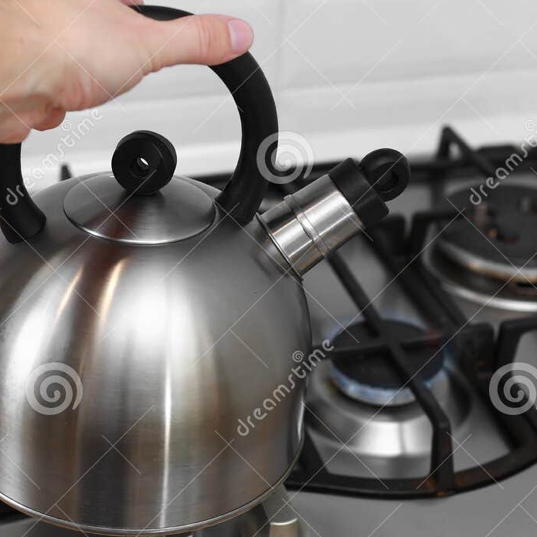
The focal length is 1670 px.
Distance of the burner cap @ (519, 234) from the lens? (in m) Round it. Roughly 1.22 meters from the viewpoint.
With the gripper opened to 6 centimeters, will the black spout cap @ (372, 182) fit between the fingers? yep
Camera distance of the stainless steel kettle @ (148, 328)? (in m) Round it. Its depth is about 0.85 meters.
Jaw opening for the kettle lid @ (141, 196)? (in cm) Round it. It measures about 8 centimeters.
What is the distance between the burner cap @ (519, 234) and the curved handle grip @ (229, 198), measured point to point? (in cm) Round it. Close to 39 centimeters.
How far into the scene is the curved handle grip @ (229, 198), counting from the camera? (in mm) Roughly 898 millimeters.
